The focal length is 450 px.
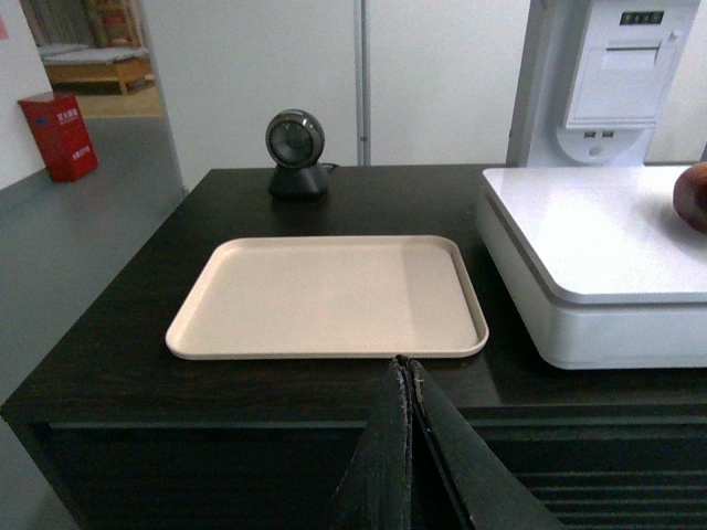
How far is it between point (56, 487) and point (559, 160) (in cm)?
70.6

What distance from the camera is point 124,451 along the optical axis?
15.20 inches

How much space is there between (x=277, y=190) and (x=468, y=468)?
0.687m

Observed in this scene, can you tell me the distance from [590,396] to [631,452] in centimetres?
6.1

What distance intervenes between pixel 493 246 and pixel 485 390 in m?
0.195

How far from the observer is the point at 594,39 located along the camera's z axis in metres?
0.521

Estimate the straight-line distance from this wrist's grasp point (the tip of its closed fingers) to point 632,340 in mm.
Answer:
319

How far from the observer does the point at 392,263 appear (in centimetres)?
53.8

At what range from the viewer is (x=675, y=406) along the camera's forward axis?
35.1 centimetres

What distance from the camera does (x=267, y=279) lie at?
517mm

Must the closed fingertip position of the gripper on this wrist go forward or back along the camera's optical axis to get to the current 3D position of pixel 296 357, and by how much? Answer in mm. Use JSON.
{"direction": "forward", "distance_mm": 300}

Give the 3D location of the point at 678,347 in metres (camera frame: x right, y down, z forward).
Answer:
(0.248, 0.057, 0.350)

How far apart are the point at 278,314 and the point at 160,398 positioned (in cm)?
13.7

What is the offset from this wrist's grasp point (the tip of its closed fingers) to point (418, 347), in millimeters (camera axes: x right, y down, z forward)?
(40, 44, 309)

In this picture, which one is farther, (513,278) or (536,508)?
(513,278)

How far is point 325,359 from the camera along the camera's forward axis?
1.328 ft

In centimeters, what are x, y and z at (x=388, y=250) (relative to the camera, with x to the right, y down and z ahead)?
(2.9, -3.2, 56.5)

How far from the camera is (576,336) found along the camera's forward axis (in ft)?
1.134

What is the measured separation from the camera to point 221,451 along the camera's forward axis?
1.244 feet

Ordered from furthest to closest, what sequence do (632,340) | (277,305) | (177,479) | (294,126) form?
(294,126) > (277,305) > (177,479) > (632,340)

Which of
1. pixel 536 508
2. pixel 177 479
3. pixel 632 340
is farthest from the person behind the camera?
pixel 177 479

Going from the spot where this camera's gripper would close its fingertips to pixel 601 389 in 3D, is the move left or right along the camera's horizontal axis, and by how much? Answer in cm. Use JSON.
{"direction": "right", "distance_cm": 18.5}

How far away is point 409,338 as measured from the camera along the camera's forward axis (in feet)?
1.381

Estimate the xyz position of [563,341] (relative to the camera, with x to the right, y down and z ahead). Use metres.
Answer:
(0.157, 0.053, 0.351)

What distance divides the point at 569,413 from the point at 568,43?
0.448 meters

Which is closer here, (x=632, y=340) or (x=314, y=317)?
(x=632, y=340)
